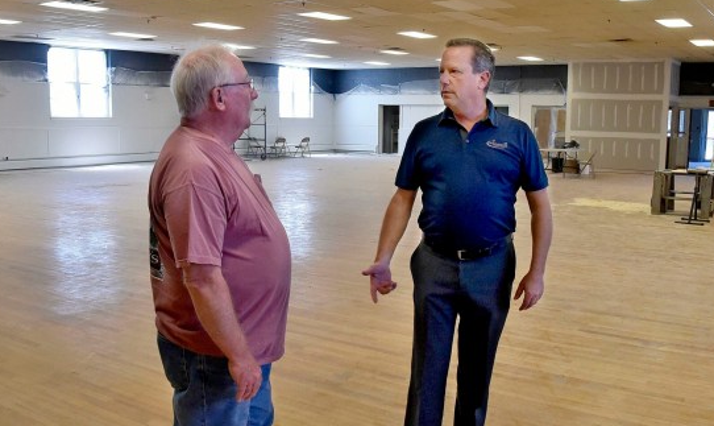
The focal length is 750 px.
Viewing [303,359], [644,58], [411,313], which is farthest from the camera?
[644,58]

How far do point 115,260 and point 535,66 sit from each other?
1863 centimetres

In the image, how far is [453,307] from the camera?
2506mm

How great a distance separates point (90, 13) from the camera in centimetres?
1318

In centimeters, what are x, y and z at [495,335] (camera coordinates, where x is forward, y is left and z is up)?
(255, -48, -42)

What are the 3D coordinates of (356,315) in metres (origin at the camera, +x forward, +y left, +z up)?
(5.16, 0.00, -0.71)

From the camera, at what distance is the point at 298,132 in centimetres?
2646

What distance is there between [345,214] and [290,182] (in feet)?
16.1

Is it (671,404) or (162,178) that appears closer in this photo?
(162,178)

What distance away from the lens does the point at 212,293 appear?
1.78m

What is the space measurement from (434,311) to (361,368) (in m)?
1.63

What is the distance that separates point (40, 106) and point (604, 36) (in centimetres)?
1322

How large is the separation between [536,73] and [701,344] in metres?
19.9

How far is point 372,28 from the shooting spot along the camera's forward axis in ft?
47.5

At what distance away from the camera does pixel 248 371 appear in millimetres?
1871

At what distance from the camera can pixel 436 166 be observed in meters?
2.46

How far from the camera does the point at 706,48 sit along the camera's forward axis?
16502 mm

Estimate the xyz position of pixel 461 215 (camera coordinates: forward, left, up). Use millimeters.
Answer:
(2407, -339, -9)

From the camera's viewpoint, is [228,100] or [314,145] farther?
[314,145]

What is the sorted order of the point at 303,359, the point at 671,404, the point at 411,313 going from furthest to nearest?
the point at 411,313
the point at 303,359
the point at 671,404

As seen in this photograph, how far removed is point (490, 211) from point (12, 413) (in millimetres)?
2411

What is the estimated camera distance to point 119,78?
20.6 m

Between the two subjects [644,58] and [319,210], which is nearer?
[319,210]
